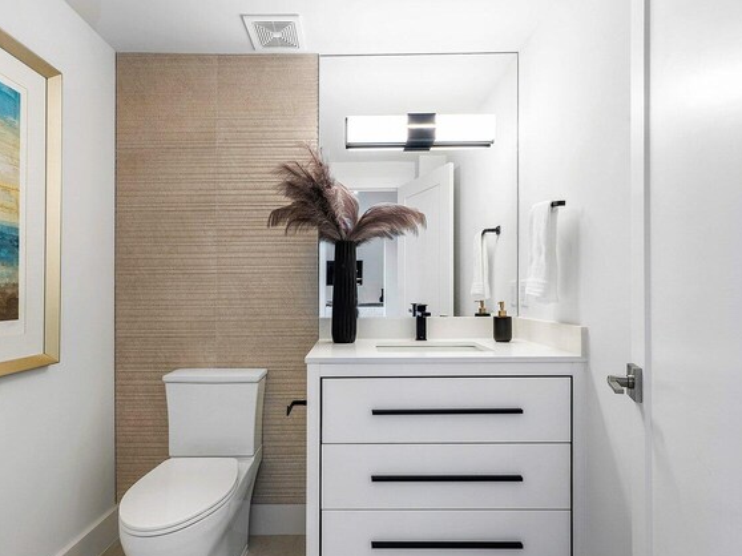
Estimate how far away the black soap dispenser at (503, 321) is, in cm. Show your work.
Edge pixels: (502, 301), (502, 342)
Actual span ≈ 17.9 cm
Span in pixels = 342 - 301 = 41 px
Focal length ≈ 510 px
Distance from the camera = focal length * actual span / span in pixels = 510 * 17.9 / 41 = 222.7 cm
